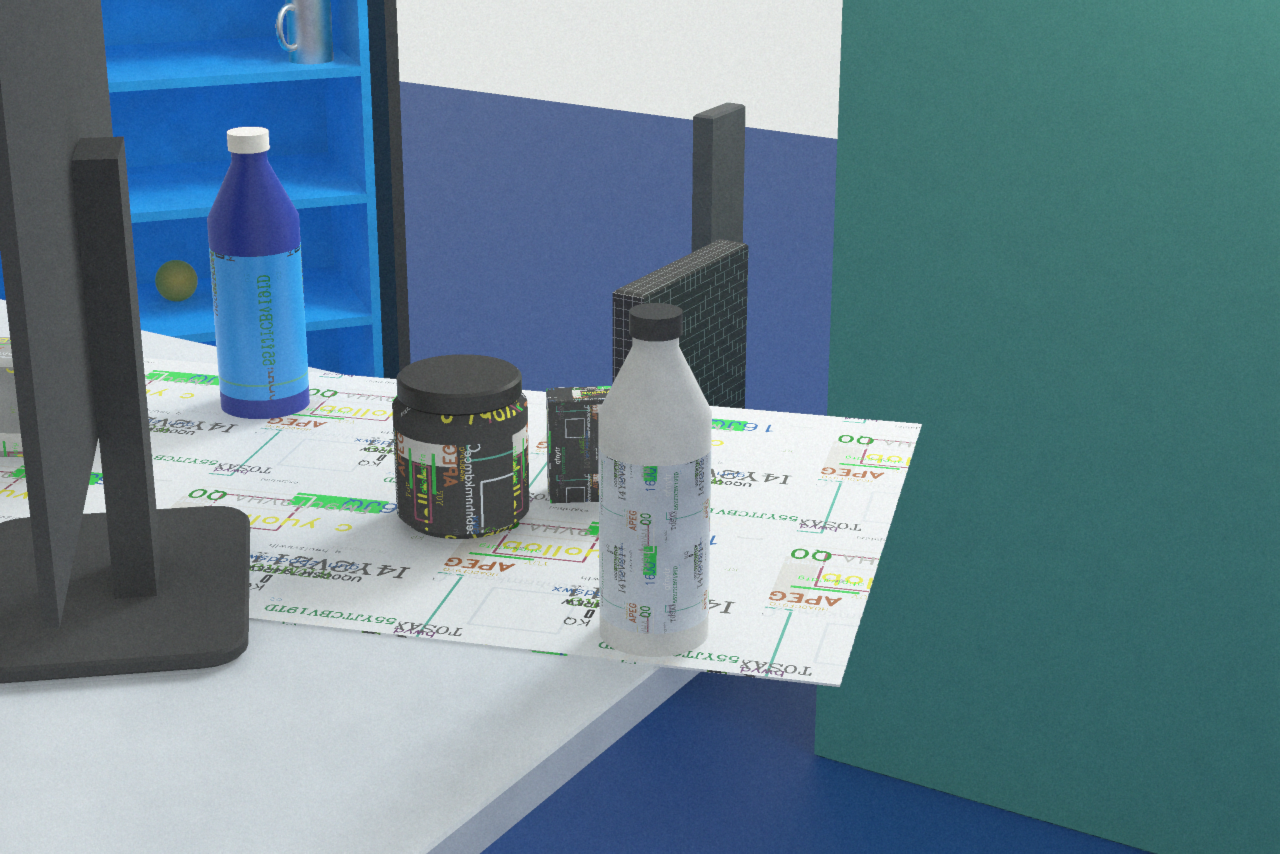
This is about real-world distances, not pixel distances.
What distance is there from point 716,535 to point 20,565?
1.454 ft

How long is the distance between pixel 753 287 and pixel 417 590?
3561 mm

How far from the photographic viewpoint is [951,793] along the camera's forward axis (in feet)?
8.875

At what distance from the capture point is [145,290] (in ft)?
11.128

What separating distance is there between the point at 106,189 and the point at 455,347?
127.21 inches

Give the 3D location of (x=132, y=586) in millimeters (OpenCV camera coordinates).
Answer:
(-306, 96, 1250)

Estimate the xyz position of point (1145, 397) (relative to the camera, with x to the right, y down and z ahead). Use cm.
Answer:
(58.4, -3.4, 239.6)

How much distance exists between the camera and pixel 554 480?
1.408 meters

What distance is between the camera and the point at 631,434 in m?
1.157

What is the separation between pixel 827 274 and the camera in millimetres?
4897

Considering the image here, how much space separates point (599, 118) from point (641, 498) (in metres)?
5.379

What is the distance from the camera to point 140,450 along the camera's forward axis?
4.004 ft

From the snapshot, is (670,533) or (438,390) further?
(438,390)

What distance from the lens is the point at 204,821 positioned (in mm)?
1039

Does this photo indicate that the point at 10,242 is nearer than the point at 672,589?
Yes

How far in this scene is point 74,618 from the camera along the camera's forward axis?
48.27 inches

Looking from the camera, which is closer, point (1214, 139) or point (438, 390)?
point (438, 390)
